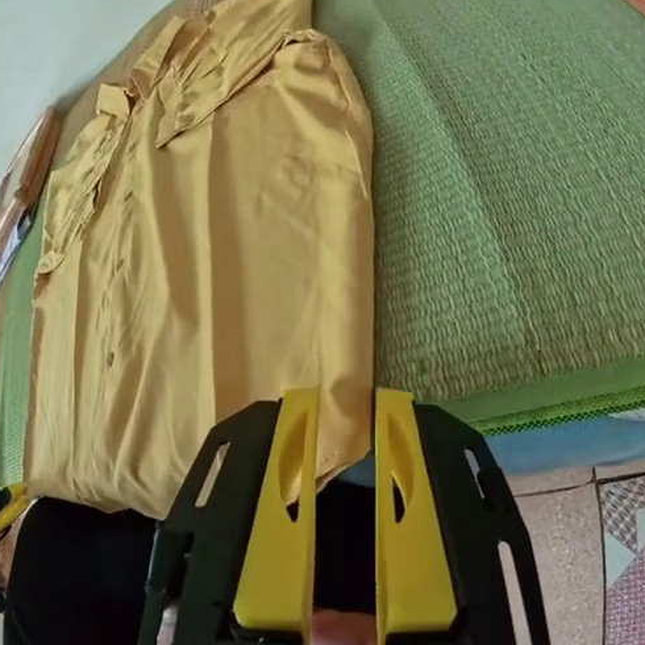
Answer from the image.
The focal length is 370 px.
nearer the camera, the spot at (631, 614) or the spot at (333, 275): the spot at (333, 275)
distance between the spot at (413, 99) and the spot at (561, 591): 0.87 m
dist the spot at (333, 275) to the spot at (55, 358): 0.52 m
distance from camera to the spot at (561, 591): 0.52 m
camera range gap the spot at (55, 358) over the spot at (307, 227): 0.23 m
